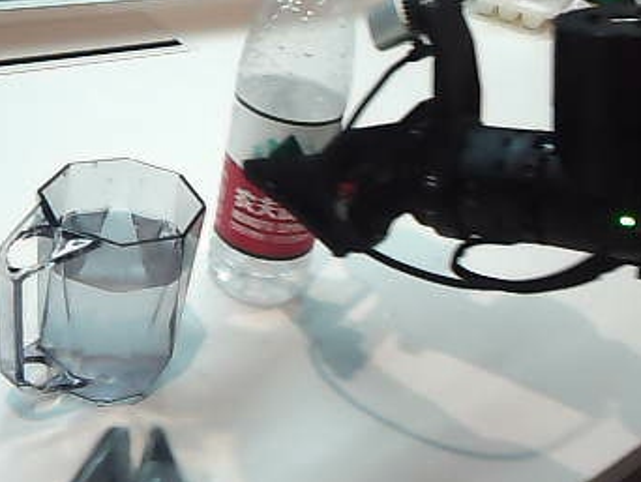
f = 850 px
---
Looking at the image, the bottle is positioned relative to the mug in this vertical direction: up.
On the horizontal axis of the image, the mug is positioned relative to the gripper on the left.
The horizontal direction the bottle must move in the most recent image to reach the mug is left.
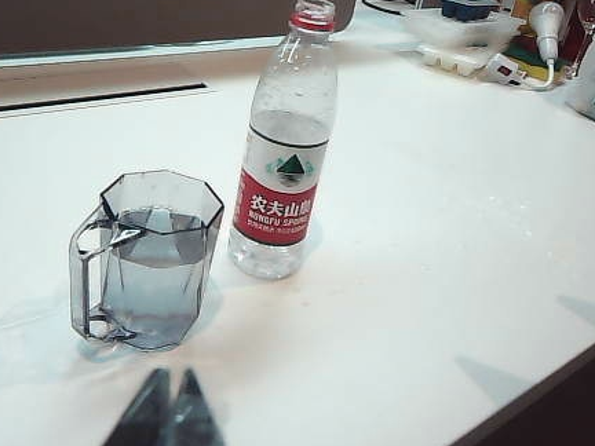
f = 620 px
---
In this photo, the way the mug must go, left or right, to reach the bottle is right.
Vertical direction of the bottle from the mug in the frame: up
